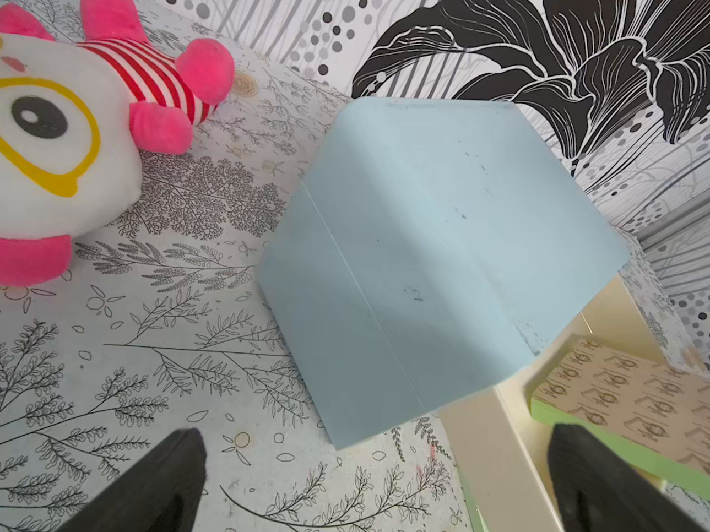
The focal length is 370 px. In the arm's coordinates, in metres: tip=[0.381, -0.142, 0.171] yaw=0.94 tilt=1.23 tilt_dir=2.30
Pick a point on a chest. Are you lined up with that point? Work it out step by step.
Chest: pixel (437, 241)
Spot straight below the gripper: (221, 509)
Gap right in the picture ≈ 0.029 m
Gap up in the picture ≈ 0.072 m
Picture right, in the arm's axes = (cos(yaw), sin(yaw)) = (cos(0.94), sin(0.94)) = (0.590, 0.808)
Picture up, in the arm's axes = (-sin(yaw), cos(yaw)) = (-0.808, 0.590)
Move = gap right * picture right + gap up * picture up = 0.029 * (0.590, 0.808) + 0.072 * (-0.808, 0.590) = (-0.041, 0.066) m
New position = tip + move = (0.381, -0.142) + (-0.041, 0.066) = (0.340, -0.076) m
Length of the move = sqrt((-0.041)^2 + 0.066^2) = 0.078 m
Lined up (within 0.02 m)? 0.078 >= 0.02, so no
